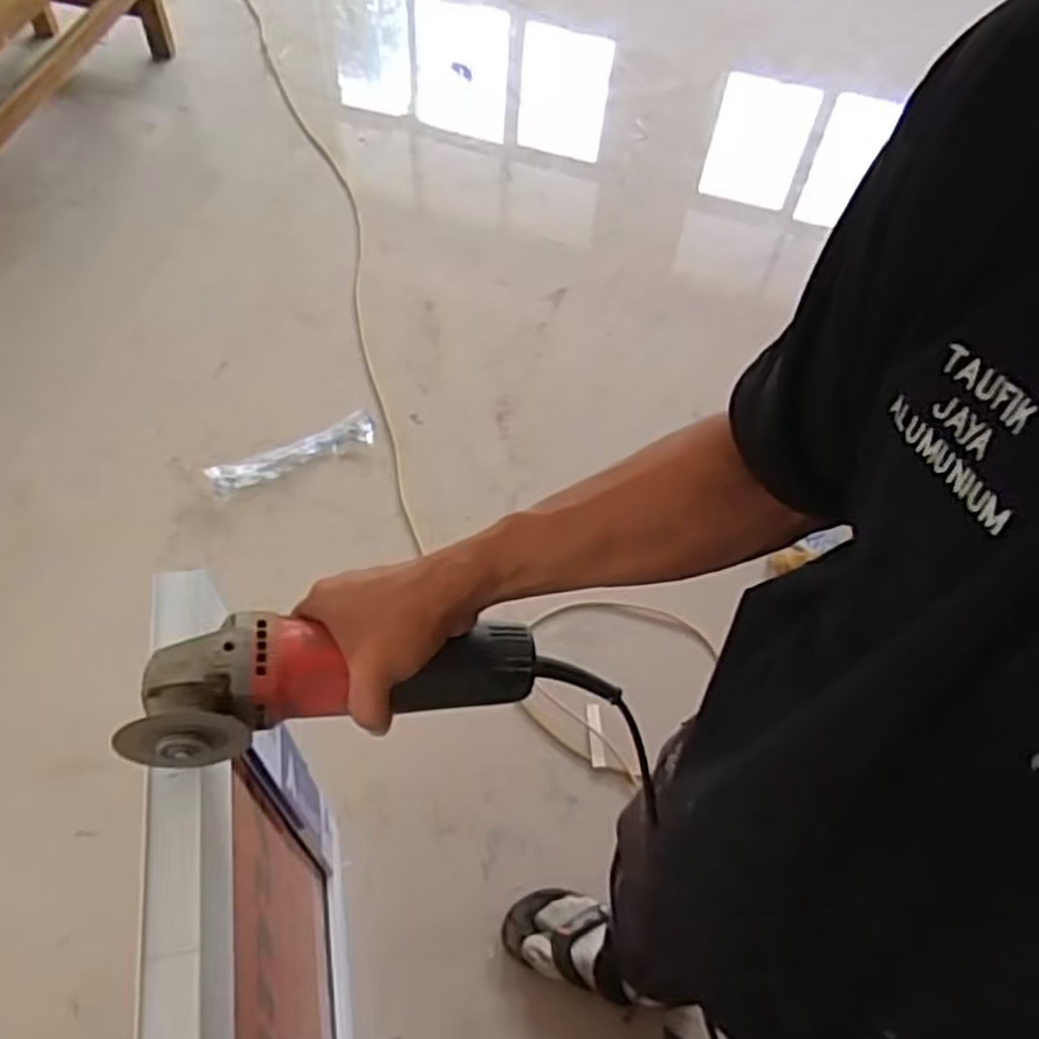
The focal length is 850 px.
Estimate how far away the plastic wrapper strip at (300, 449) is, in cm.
161.8
